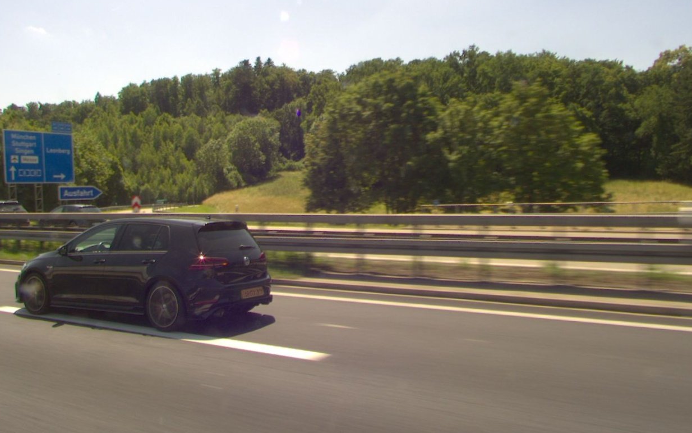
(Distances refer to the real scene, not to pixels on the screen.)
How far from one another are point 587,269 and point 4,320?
10.6 meters

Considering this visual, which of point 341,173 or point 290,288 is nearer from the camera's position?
point 290,288

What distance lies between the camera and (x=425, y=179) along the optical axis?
109 ft

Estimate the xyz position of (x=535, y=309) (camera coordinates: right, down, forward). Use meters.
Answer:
(2.93, 1.39, 8.82)

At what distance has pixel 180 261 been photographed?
22.1ft

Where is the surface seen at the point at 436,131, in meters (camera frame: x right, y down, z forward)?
(5.44, -4.98, 33.83)

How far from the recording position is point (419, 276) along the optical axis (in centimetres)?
1156

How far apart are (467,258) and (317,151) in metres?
29.8

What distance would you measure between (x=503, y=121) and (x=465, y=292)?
21.9m

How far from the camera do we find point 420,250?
11.1 meters

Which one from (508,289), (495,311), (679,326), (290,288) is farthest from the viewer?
(508,289)

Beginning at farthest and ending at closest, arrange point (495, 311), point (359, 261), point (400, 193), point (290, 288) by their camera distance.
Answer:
point (400, 193) > point (359, 261) > point (495, 311) > point (290, 288)

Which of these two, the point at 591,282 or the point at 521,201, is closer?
the point at 591,282

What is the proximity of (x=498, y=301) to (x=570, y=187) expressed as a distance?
21396 mm

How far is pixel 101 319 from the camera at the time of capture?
7.59 m

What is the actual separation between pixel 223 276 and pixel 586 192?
2602 cm

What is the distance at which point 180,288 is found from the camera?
675cm

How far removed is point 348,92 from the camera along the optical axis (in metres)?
37.9

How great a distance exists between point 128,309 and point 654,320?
23.9 ft

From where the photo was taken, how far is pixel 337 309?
8.72 m

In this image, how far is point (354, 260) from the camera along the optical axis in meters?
13.5

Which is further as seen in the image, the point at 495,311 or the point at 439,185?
the point at 439,185

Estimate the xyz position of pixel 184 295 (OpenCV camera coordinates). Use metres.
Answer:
(-2.02, 0.94, 6.75)
